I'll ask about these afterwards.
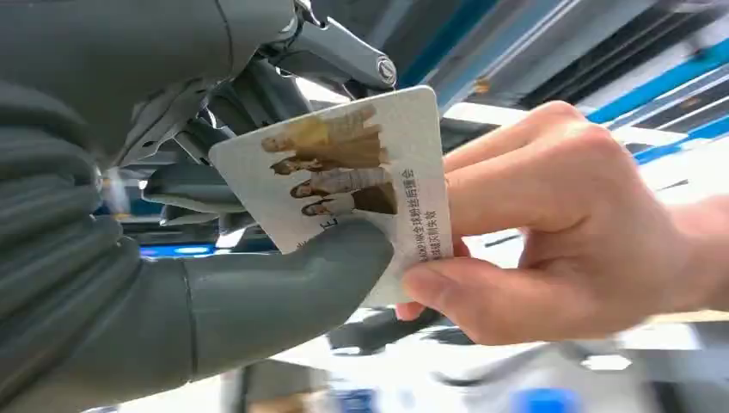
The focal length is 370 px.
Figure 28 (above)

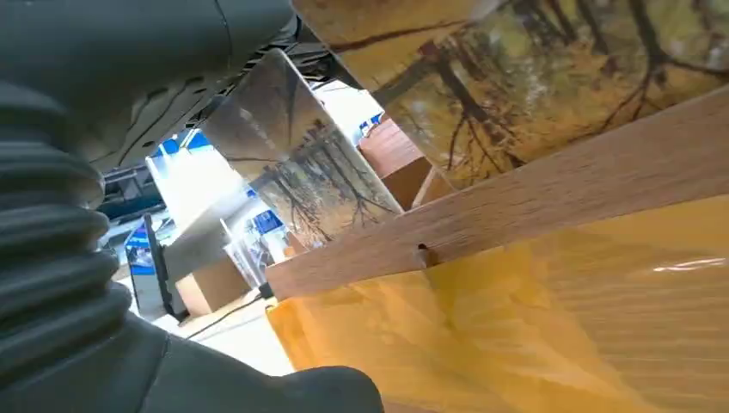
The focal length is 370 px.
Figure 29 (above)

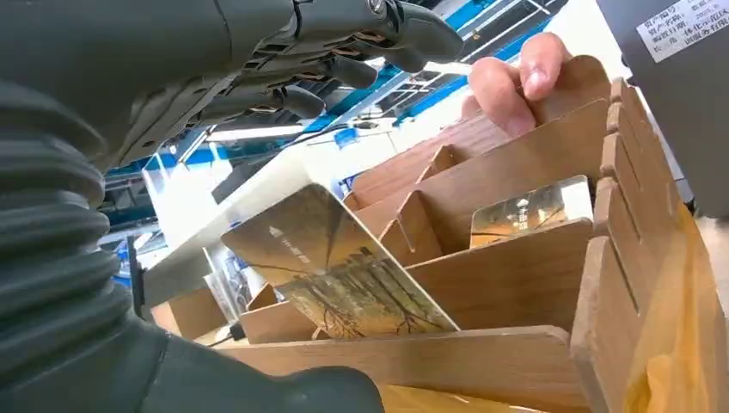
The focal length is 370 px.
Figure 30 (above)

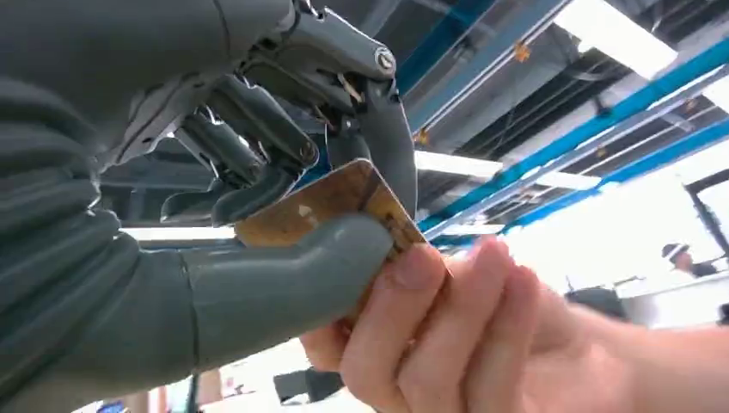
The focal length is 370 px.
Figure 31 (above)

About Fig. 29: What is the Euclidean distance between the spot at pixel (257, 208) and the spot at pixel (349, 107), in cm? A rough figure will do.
50 cm
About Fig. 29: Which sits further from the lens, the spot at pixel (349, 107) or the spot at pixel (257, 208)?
The spot at pixel (257, 208)
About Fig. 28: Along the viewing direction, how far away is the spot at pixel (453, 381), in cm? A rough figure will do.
27 cm
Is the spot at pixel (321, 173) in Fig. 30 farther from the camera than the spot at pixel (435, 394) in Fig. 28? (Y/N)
Y
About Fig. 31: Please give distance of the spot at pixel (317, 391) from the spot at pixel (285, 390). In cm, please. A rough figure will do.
8 cm
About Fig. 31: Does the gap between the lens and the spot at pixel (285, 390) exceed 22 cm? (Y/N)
Y
